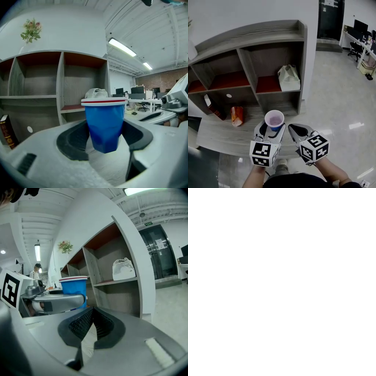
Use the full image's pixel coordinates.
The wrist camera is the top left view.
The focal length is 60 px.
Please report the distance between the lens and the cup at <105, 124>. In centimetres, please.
It's 5.6 cm away.
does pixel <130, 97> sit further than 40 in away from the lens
Yes.
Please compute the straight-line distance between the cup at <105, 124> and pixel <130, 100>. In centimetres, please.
Approximately 259.5 cm.
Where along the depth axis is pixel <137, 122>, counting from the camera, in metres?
About 0.054 m from the camera.
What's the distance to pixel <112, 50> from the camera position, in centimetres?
It's about 190.0 cm away.
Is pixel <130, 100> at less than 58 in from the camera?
No.
